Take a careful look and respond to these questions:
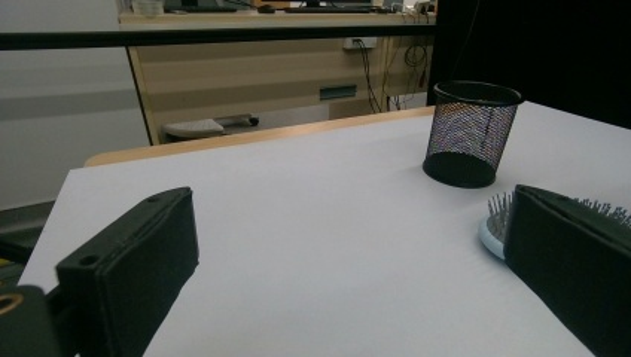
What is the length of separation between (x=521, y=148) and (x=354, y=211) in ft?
0.99

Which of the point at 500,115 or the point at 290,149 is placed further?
the point at 290,149

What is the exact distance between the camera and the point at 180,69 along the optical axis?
1.32 m

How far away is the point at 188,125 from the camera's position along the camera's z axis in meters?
1.92

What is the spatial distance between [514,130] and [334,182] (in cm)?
35.1

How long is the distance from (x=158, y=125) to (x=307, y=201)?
4.198 ft

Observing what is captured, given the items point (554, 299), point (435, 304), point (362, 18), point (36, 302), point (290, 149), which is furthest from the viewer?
point (362, 18)

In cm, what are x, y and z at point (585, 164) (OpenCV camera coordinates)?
(34.6, -1.8, 41.2)

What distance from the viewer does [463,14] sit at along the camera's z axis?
54.11 inches

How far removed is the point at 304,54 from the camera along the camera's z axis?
1.50m

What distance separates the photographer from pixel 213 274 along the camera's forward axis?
0.788ft

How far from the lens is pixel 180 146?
499 mm

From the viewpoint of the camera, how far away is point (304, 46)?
147.8 cm

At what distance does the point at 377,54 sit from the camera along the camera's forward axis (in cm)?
164.3

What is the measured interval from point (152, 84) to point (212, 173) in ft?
3.72

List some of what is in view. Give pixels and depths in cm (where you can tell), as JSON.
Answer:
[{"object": "mesh cup", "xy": [471, 134]}, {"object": "brush", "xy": [493, 229], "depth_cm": 27.3}]

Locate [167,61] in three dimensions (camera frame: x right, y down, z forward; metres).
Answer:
(-0.595, -0.468, 1.284)
